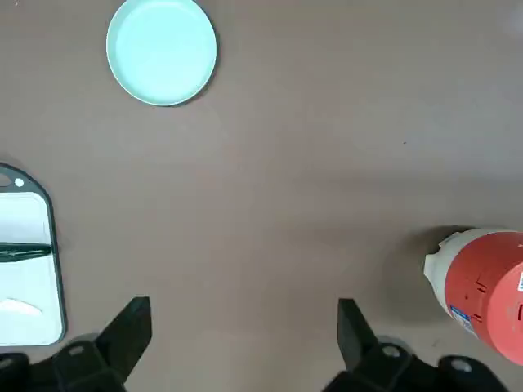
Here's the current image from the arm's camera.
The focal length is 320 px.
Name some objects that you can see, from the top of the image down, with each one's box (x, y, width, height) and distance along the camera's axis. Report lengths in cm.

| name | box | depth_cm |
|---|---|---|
| light turquoise plate | [106, 0, 111, 105] | 55.2 |
| white cutting board | [0, 164, 65, 182] | 62.3 |
| red and white canister | [424, 229, 99, 136] | 45.5 |

